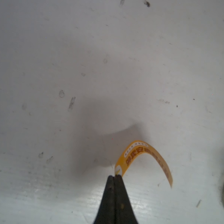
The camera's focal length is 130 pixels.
Work out how far the orange label at (x=137, y=146) is from the camera's viewpoint.
[A] 8.0 centimetres
[B] 11.5 centimetres
[B] 11.5 centimetres
In this image, is the white worktop at (x=31, y=77) over 5.1 centimetres away from the camera?
[A] No
[B] Yes
[B] Yes
How far would I have to move to get from the orange label at (x=137, y=146) to the white worktop at (x=31, y=77) in a straight line?
[A] 49.2 centimetres
[B] 22.5 centimetres
[C] 10.3 centimetres
[C] 10.3 centimetres
